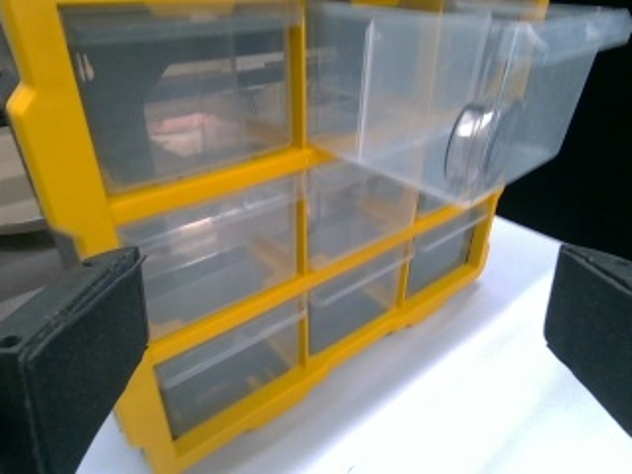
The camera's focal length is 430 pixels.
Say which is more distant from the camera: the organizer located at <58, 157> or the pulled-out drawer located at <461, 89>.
the pulled-out drawer

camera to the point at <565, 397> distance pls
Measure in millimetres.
369 mm

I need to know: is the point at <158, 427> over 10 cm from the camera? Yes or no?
yes

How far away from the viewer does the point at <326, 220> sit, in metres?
0.305 m

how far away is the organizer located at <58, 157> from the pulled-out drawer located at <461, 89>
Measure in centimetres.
17.9 cm

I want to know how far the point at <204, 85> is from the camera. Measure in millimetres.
212 mm

